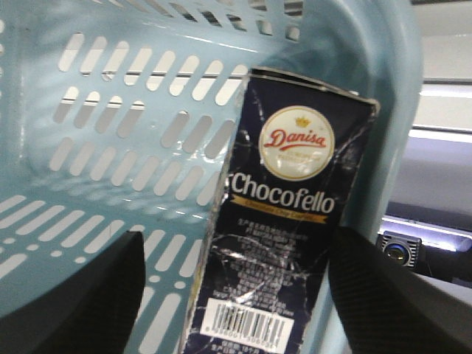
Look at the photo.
Expressed in the hand's own frame, the displacement to the light blue basket is 88 mm left, 10 mm up and 181 mm forward.
